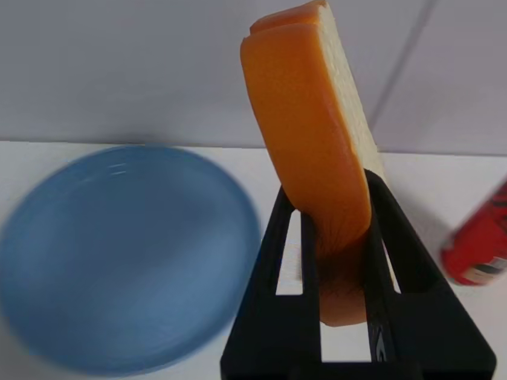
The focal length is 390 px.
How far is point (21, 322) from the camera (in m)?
0.277
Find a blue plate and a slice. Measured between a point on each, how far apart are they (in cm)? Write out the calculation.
Blue plate: pixel (118, 252), depth: about 32.8 cm
Slice: pixel (312, 125), depth: about 10.1 cm
Gap in the image plane: about 17.2 cm
Depth gap = 32.8 - 10.1 = 22.7 cm
Straight-line distance = sqrt(gap in the image plane^2 + depth gap^2) = sqrt(17.2^2 + 22.7^2) = 28.5 cm
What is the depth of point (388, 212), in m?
0.111
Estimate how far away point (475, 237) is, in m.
0.330
